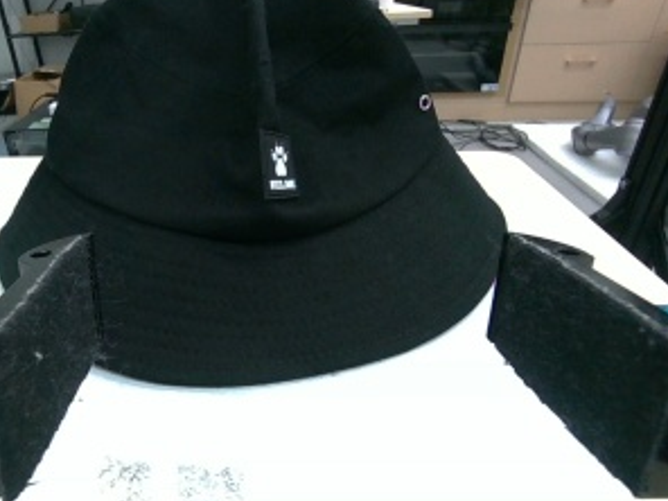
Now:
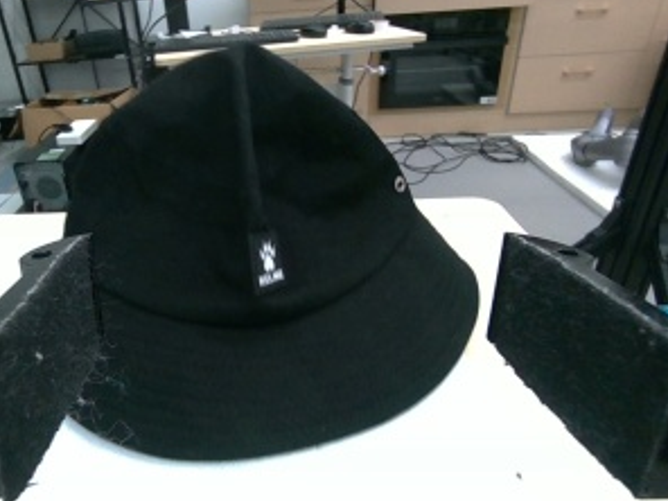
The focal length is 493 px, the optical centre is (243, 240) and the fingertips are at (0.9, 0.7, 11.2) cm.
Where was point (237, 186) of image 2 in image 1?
[245, 84]
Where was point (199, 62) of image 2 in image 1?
out of view
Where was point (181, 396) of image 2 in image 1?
[177, 315]
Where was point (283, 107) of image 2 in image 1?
[300, 0]
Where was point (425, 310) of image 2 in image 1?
[451, 237]
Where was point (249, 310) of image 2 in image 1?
[257, 219]
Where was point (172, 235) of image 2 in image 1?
[171, 142]
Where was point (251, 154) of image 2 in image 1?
[265, 40]
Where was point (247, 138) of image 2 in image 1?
[260, 23]
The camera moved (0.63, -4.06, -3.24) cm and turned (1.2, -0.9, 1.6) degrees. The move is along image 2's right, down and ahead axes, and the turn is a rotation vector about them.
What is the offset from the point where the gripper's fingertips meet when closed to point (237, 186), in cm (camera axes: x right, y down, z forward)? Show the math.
Match in image 1: (245, 84)
Lens distortion: small
With the camera's turn undone = (245, 84) rotated by (-1.2, 0.9, -1.6) degrees = (249, 95)
Disparity in y = 95 - 186 = -91 px
Pixels from centre = 95 - 240 = -145 px
Depth = (focal length × move down - pixels from centre × move ahead) / disparity = (493 × (-4.06) - (-145) × (-3.24)) / (-91) = (-2001.58 - 469.8) / (-91) = -2471.38 / (-91) = 27.2 cm
Right of the camera = (x - centre x) × depth / focal length = (237 - 243) × 27.2 / 493 = -0.3 cm
Down from the camera = (y - centre y) × depth / focal length = (186 - 240) × 27.2 / 493 = -3.0 cm
Offset = (right, down, depth) - fingertips = (-0.3, -3.0, 27.2) - (0.9, 0.7, 11.2) = (-1.2, -3.7, 16.0) cm
Between the fingers? no
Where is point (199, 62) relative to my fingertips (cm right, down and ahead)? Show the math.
Match in image 1: out of view, so can't triangulate
Depth by eye ≈ 27.5 cm
Right of the camera = (x - centre x) × depth / focal length = (199 - 243) × 27.5 / 493 = -2.5 cm
Down from the camera = (y - centre y) × depth / focal length = (62 - 240) × 27.5 / 493 = -9.9 cm
Offset = (right, down, depth) - fingertips = (-2.5, -9.9, 27.5) - (0.9, 0.7, 11.2) = (-3.4, -10.6, 16.3) cm
Between the fingers? no
